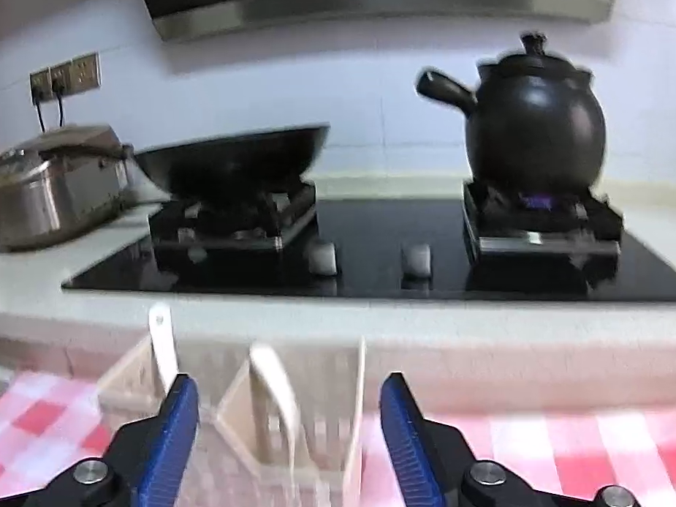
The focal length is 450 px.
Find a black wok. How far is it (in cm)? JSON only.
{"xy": [233, 167], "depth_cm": 57.6}
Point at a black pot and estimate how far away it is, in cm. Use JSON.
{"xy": [533, 114], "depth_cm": 46.6}
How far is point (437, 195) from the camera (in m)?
0.82
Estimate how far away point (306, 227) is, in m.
0.69
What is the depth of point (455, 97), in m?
0.53
